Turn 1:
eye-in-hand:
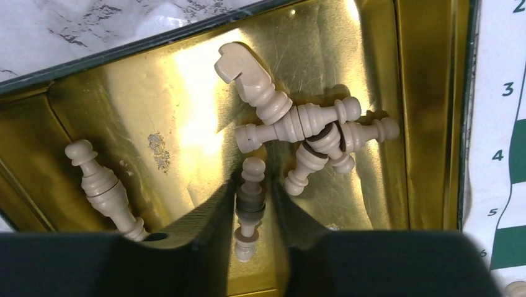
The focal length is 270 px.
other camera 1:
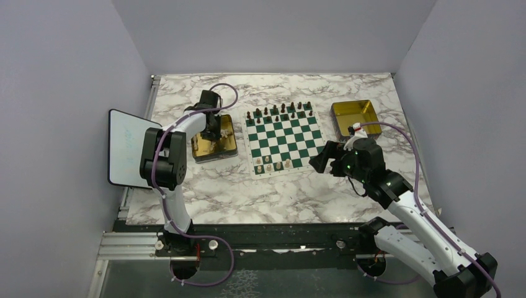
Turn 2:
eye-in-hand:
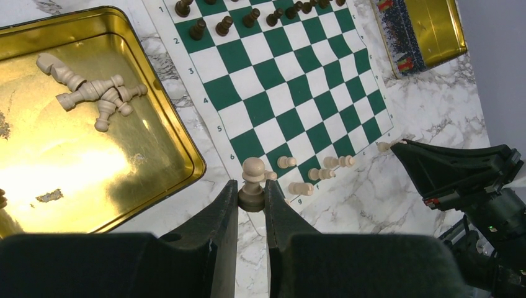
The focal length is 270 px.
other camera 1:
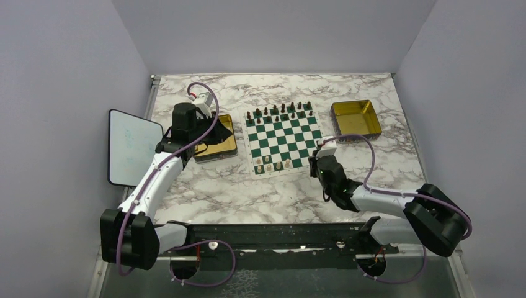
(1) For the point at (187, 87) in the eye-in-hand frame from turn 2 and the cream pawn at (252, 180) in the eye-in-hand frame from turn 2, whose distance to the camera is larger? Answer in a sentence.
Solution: The more distant is the point at (187, 87) in the eye-in-hand frame from turn 2.
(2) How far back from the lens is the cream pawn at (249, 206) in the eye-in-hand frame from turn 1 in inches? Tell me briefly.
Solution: Depth: 5.6 inches.
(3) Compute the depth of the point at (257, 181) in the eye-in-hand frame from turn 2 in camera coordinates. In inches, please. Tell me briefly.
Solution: 5.5 inches.
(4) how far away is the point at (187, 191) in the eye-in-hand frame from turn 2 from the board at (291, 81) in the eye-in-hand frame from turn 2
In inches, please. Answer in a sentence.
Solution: That's roughly 8.0 inches.
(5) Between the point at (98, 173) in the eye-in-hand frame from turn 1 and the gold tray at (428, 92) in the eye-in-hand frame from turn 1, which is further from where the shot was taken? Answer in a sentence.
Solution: I think the point at (98, 173) in the eye-in-hand frame from turn 1.
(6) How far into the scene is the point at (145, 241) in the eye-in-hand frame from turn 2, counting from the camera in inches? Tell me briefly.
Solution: 1.4 inches.
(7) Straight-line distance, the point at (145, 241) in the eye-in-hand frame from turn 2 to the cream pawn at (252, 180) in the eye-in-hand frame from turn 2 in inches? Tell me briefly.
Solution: Somewhere around 4.1 inches.
